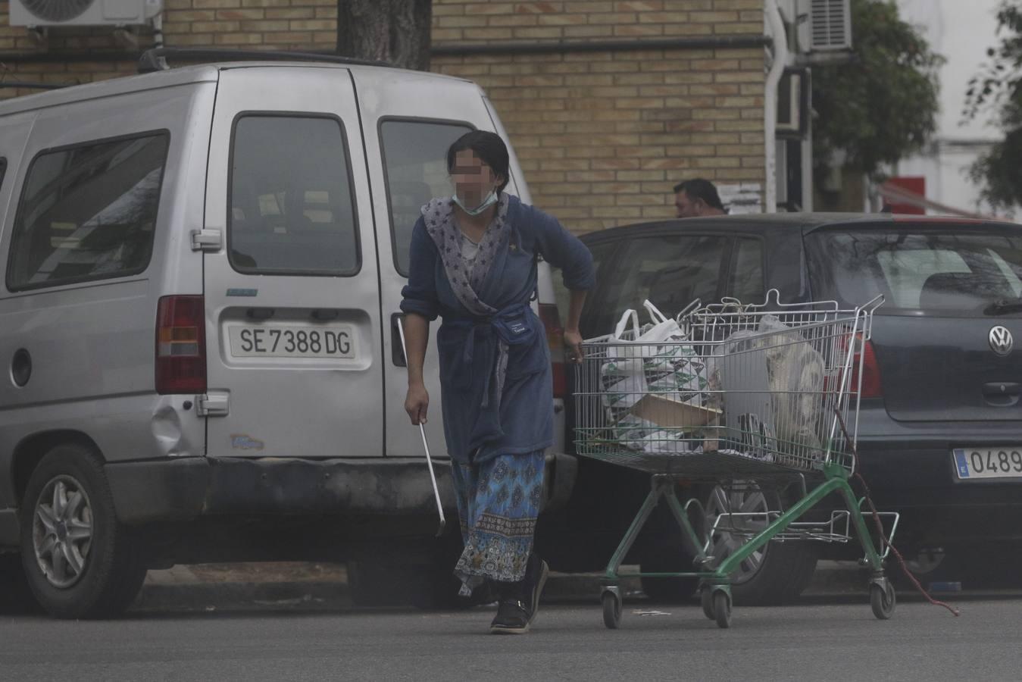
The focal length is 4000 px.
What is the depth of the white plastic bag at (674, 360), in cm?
1309.4
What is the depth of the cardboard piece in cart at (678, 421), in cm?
1305.5
